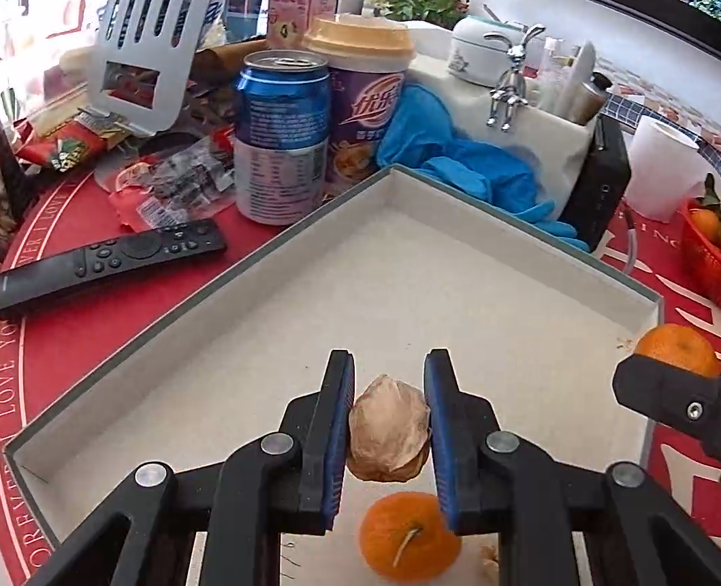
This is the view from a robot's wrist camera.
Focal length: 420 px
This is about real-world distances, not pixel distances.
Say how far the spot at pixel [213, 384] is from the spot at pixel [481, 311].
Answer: 6.0 inches
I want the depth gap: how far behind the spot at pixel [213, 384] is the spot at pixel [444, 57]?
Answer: 5.0 inches
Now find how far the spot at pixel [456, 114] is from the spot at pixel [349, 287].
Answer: 6.2 inches
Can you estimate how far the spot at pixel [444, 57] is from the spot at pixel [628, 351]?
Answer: 10.8 inches
